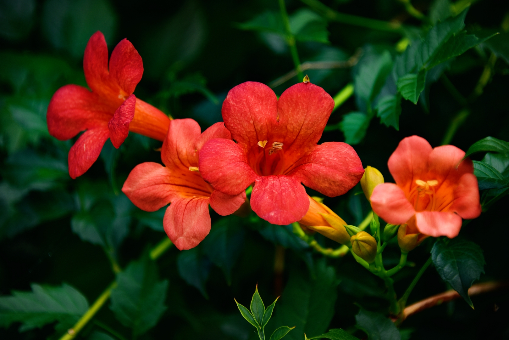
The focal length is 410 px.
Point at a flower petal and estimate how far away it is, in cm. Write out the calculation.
Pixel: (301, 117)
Edge pixels: (286, 157), (314, 84)
Span in the image = √((314 - 286)² + (157 - 84)²) = 78 px
Real span ≈ 2.8 cm
Depth = focal length · real span / span in the image = 410 · 2.8 / 78 = 14.7 cm
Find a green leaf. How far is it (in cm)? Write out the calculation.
Pixel: (139, 296)
Edge pixels: (135, 335), (143, 255)
Span in the image = √((143 - 135)² + (335 - 255)²) = 80 px
Real span ≈ 3.8 cm
Depth = focal length · real span / span in the image = 410 · 3.8 / 80 = 19.5 cm
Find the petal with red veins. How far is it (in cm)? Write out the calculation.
Pixel: (330, 168)
Edge pixels: (290, 173), (362, 165)
Span in the image = √((362 - 290)² + (173 - 165)²) = 72 px
Real span ≈ 2.5 cm
Depth = focal length · real span / span in the image = 410 · 2.5 / 72 = 14.2 cm
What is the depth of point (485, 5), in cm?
25.7
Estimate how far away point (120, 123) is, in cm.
15.1
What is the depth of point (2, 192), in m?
0.255
